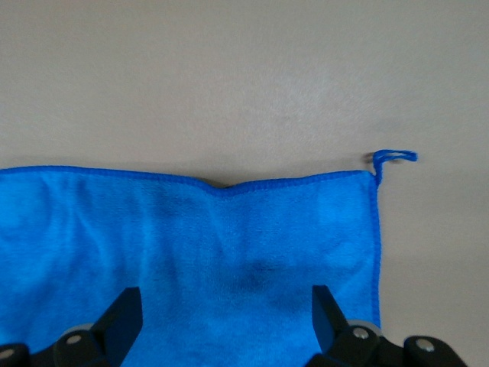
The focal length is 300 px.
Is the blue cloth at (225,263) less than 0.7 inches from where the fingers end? No
